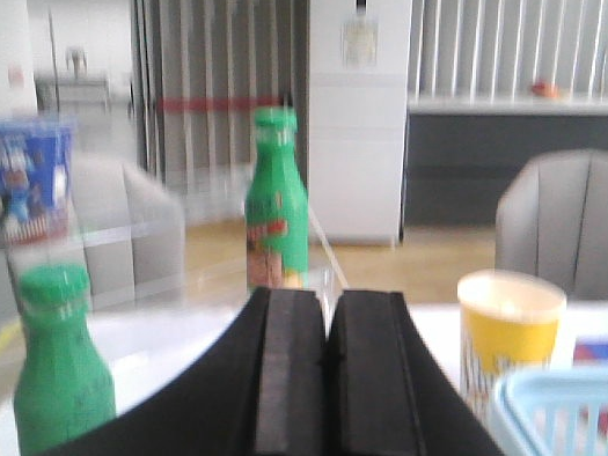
Depth check: which is nearer the camera, the spot at [73, 233] or the spot at [489, 307]? Answer in JSON.
Answer:
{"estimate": "spot at [73, 233]"}
Estimate, in the real 3D scene, the distance from the spot at [580, 272] to the spot at [593, 381]. [inches] Answer in JSON.
Answer:
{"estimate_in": 57.5}
In this image, which is closer: the spot at [593, 381] or the spot at [526, 250]? Answer in JSON.
Answer:
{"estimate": "spot at [593, 381]"}
What is the direct line distance between the spot at [438, 342] and the spot at [489, 307]? [inches] Answer in JSON.
Answer:
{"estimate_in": 10.5}
I'd like the distance from the camera to the spot at [244, 390]. [inches] Answer in JSON.
Answer:
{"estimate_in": 3.2}
Which object, the spot at [580, 272] or the spot at [438, 342], has more distance to the camera? Answer in JSON.
Answer:
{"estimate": "spot at [580, 272]"}
What is the true 3D distance from the spot at [244, 390] to the spot at [73, 233]? [inches] Answer in JSON.
Answer:
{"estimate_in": 18.5}
